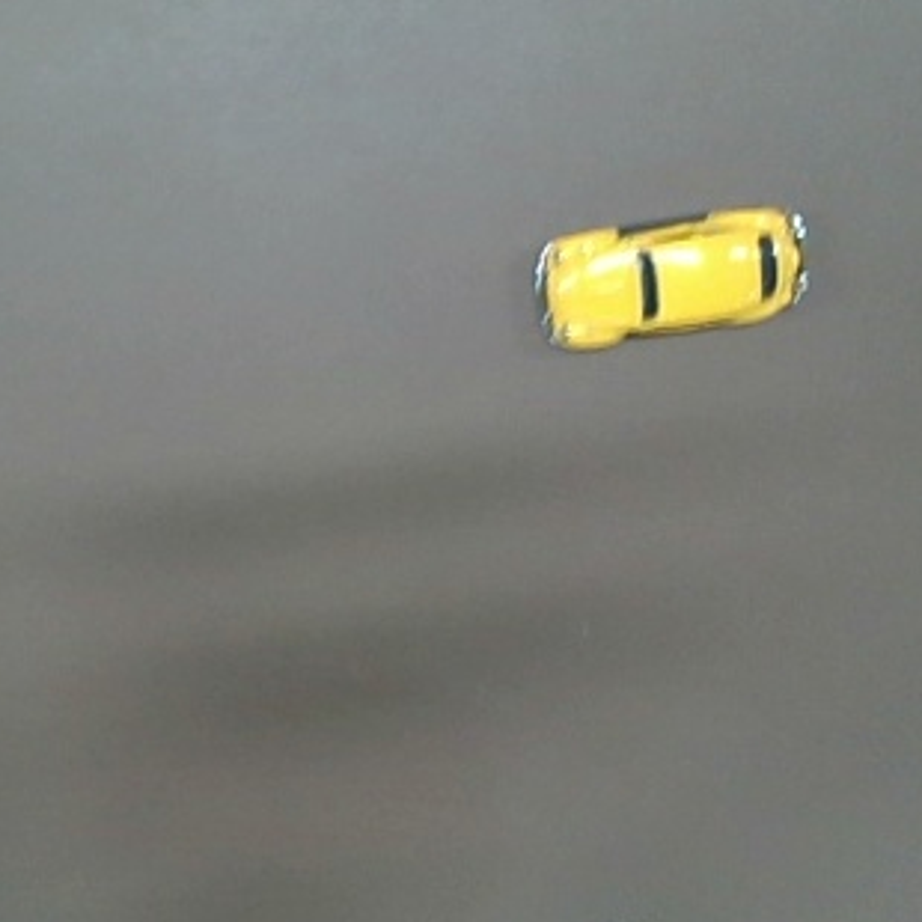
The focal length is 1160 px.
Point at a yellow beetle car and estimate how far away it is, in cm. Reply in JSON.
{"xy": [727, 266], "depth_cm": 46.9}
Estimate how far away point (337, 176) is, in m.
0.485
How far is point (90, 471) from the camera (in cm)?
52.0
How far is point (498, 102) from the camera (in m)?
0.476
